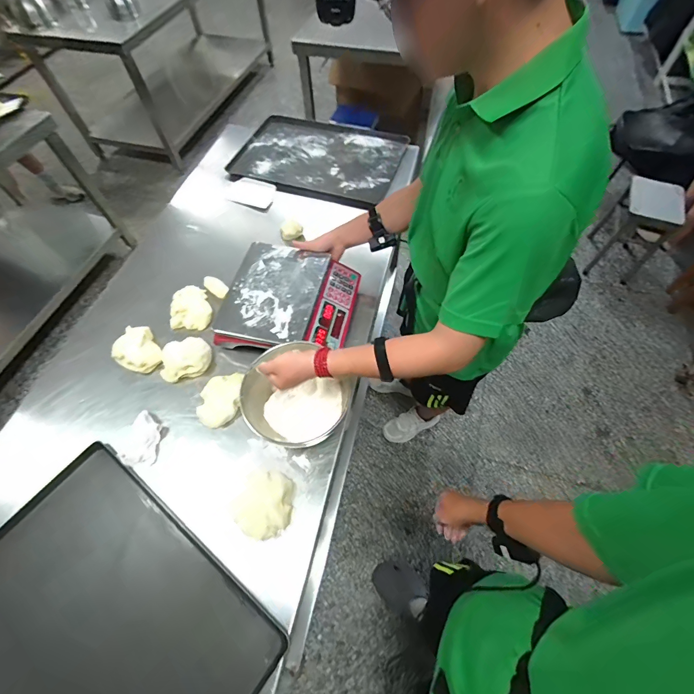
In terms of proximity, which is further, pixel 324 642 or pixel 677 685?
pixel 324 642

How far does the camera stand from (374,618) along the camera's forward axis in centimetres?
122.5

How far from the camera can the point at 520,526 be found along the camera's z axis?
1.677 feet

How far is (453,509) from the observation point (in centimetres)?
65.8

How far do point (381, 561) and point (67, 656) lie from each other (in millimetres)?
973

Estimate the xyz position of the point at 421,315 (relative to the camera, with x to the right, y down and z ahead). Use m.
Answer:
(0.180, -0.077, 0.850)

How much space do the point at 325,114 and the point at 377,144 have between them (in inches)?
52.60

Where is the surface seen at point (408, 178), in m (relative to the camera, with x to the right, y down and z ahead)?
(0.213, -0.581, 1.207)

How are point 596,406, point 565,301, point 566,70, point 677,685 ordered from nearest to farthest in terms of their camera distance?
point 677,685 < point 566,70 < point 565,301 < point 596,406

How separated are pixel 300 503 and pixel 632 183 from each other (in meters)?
2.022

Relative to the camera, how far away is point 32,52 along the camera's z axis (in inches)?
72.65

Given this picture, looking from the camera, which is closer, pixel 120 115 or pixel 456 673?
pixel 456 673

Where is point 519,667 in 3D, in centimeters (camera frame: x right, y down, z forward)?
(19.3, 35.9, 39.2)

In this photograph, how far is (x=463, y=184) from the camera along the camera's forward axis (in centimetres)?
52.7

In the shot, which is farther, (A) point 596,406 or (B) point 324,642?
(A) point 596,406

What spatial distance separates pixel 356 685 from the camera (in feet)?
3.731

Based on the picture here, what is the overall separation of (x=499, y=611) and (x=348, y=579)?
96.4 centimetres

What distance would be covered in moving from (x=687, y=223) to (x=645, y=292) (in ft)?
1.124

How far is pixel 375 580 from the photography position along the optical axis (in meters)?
1.270

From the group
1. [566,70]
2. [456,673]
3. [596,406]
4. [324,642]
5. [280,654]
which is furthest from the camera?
[596,406]

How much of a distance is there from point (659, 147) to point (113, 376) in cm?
249.0

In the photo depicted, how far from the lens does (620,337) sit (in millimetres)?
1693

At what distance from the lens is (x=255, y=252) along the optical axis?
36.06 inches
